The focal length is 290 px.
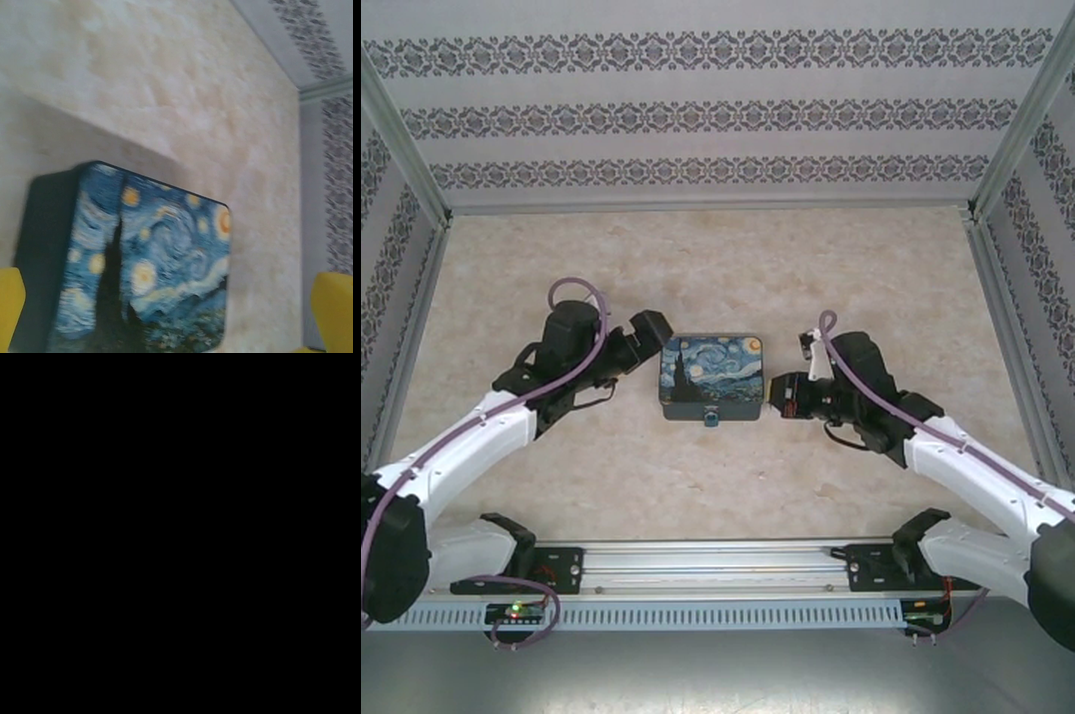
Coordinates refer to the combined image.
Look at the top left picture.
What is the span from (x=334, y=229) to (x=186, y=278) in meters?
0.606

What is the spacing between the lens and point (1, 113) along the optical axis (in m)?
0.201

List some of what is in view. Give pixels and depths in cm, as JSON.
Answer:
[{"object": "box lid", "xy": [149, 265], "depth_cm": 19.7}]

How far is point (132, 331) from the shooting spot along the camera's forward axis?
0.594 feet

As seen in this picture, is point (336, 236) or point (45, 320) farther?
point (336, 236)

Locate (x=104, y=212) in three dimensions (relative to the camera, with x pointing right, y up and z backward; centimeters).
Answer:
(-4.3, -2.2, -17.3)

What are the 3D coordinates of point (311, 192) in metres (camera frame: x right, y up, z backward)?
(0.347, -0.043, -0.756)

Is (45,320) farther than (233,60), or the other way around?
(233,60)

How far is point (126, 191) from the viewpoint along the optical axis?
7.39 inches

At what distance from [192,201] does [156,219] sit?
0.045 m

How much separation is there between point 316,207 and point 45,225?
71.4 cm

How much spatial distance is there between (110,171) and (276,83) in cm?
56.6

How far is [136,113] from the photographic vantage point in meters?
0.306

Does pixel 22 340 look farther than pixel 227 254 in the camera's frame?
No

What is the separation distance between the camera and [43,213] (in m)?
0.181

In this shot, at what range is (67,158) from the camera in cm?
23.9

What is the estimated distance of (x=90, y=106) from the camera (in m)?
0.261

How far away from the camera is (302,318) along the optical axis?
68.4 centimetres
